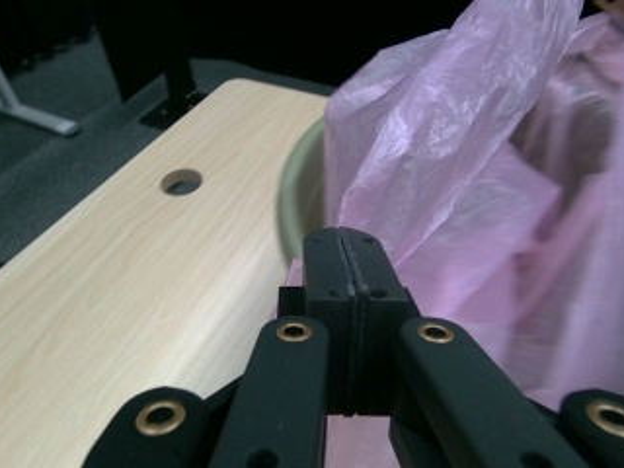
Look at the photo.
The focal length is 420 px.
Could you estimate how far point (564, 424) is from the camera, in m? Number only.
0.057

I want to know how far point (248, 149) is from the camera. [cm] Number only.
54.5

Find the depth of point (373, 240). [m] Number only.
0.117

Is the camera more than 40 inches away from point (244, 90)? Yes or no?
no

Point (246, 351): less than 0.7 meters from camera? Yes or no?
yes

